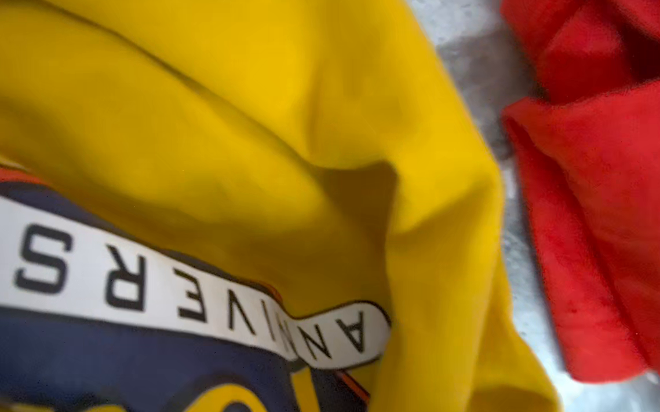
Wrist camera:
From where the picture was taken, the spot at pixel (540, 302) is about 14.0 centimeters away.
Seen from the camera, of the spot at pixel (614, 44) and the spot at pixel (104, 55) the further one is the spot at pixel (614, 44).
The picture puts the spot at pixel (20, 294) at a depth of 5.2 centimeters.
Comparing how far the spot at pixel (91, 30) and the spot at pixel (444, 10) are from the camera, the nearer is the spot at pixel (91, 30).
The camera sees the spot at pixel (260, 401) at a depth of 7.7 centimeters.
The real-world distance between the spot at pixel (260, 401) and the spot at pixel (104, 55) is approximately 8.0 centimeters.
